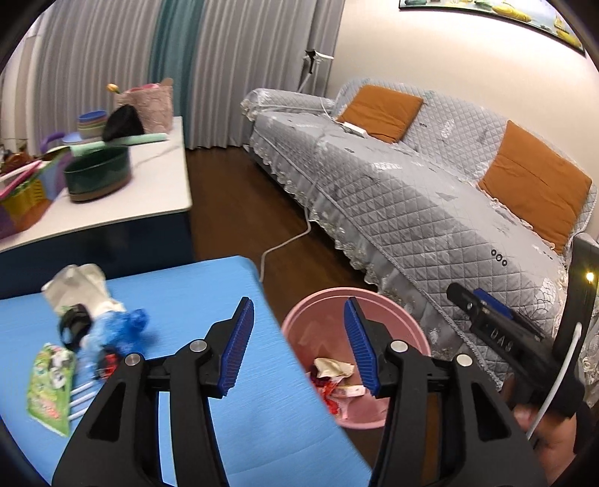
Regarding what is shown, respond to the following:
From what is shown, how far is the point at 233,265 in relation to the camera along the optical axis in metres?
0.36

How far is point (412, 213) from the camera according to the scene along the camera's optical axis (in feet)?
1.82

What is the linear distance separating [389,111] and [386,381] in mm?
1462

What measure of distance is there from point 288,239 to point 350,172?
0.40 metres

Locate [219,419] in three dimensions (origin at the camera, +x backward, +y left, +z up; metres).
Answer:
(-0.173, 0.081, -0.177)

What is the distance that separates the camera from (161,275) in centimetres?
30.3

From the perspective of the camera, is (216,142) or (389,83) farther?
(216,142)

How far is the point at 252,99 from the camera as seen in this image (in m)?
1.40

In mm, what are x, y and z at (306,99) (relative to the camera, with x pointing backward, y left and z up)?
(-1524, -51, 1116)

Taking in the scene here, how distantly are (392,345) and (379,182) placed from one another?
2.078 feet

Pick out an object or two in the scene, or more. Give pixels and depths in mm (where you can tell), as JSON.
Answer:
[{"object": "blue table", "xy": [195, 296], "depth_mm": 292}, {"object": "white crumpled bag", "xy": [81, 285]}, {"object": "green packet", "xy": [51, 386]}, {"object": "green box", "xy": [97, 178]}, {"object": "grey quilted sofa", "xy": [412, 210], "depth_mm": 551}, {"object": "white side table", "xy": [157, 191], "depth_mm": 310}]

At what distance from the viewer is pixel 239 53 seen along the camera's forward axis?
1434mm

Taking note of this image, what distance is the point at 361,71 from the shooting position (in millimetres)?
1498

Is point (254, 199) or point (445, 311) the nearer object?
point (445, 311)

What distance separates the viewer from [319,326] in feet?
1.39

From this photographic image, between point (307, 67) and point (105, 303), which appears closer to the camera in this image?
point (105, 303)

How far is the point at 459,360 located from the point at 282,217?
1089 millimetres

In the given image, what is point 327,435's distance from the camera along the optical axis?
0.18 meters
